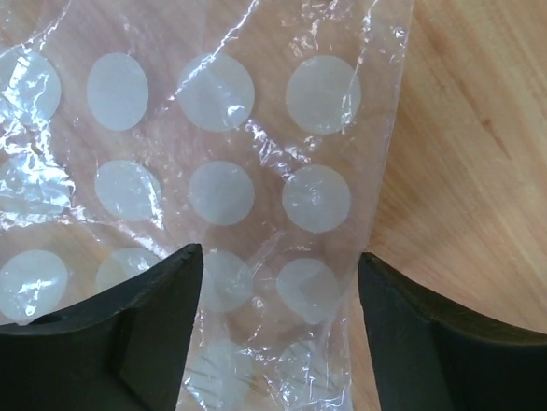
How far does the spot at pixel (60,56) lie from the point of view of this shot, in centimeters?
15.0 cm
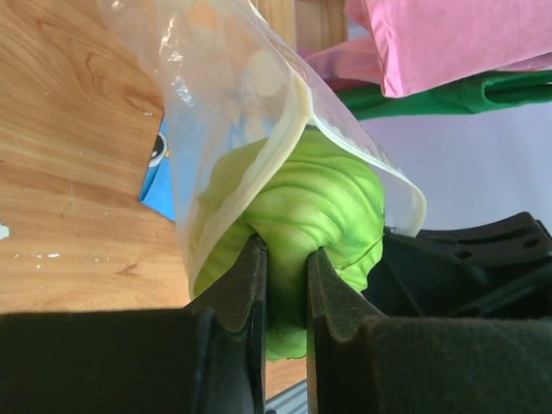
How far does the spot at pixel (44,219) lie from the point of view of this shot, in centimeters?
28.8 cm
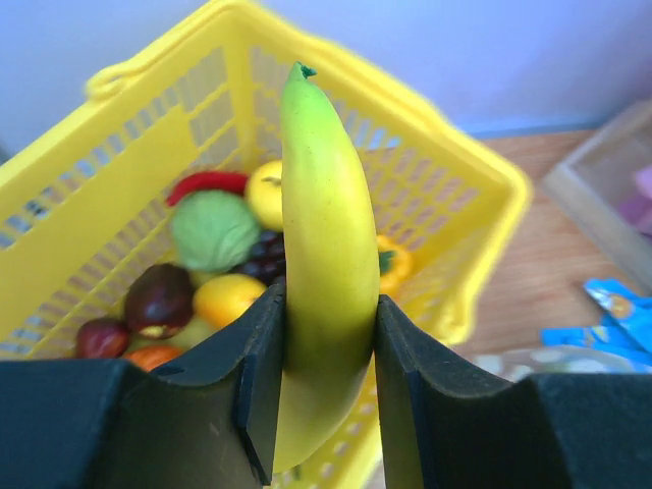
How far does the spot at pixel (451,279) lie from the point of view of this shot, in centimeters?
30.4 cm
